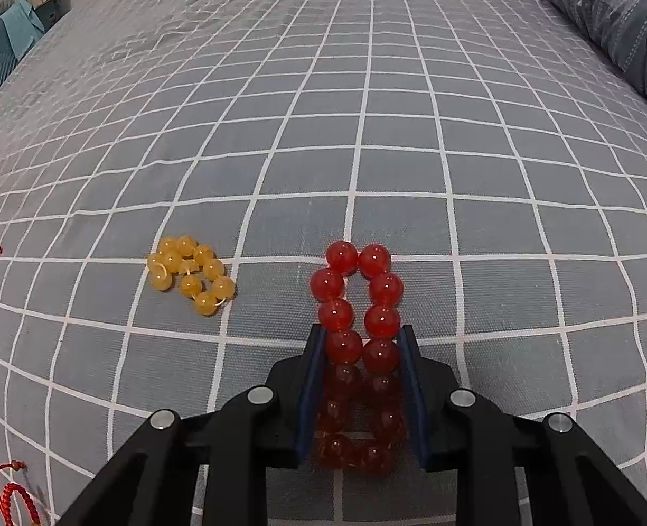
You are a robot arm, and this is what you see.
Pixel (242, 221) is how far from the camera (millimeters)? Just the number.
158
What is the distance between pixel (346, 399) and pixel (377, 341), measured point to point (millimeters)? Just the number.
24
So how far is pixel (166, 380) from pixel (242, 221) (millimeters)? Just the number.
83
Could you figure out which of pixel (298, 117) and pixel (533, 349) is farther away?
pixel (298, 117)
Estimate the distance between the camera and pixel (377, 341). Report lengths in millimeters. Just the number.
113
Give me the range from the camera to pixel (346, 399). Report lengths in millimeters. Just the number.
107
Pixel (150, 469) is how far from the camera (millimeters)? Just the number.
52
Give me the range from the camera to pixel (166, 380). Report lengths in millimeters. Just the number.
120
